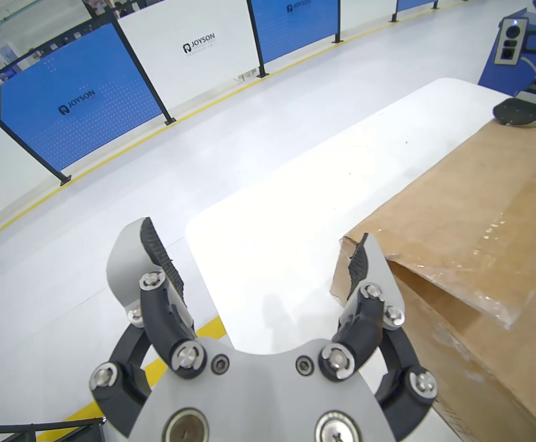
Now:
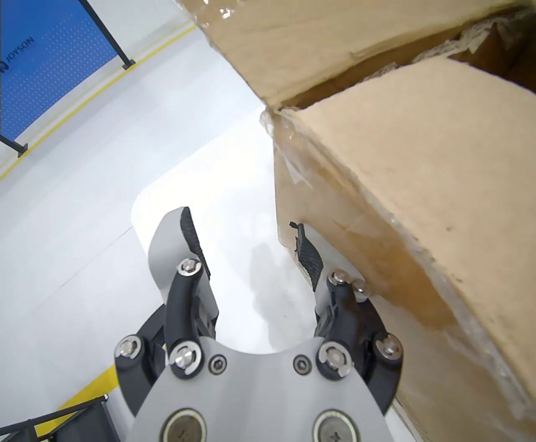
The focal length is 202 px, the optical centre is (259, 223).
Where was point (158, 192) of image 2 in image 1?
[206, 218]
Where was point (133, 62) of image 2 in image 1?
[174, 120]
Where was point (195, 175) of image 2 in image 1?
[233, 209]
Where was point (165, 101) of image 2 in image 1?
[198, 153]
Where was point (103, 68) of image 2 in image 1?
[148, 122]
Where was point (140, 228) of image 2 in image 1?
[191, 241]
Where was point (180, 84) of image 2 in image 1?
[212, 140]
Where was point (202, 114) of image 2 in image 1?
[228, 165]
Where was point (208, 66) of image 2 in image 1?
[236, 128]
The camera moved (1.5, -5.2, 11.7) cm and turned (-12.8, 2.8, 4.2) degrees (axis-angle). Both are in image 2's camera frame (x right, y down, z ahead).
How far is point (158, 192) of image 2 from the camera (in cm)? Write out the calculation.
Match in image 1: (206, 218)
Lens distortion: small
Corrected for the turn = (206, 218) rotated by (12.8, -2.8, -4.2) degrees = (192, 176)
Parallax in x = 192 - 158 = 34 px
Pixels from centre = 192 - 259 = -67 px
Depth = (focal length × move right - pixels from centre × move ahead) / parallax = (202 × 1.5 - (-67) × 11.7) / 34 = (303 - (-783.9)) / 34 = 1086.9 / 34 = 32.0 cm
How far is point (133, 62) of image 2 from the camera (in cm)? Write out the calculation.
Match in image 1: (174, 120)
Lens distortion: too large to triangulate
Depth by eye ≈ 187.6 cm
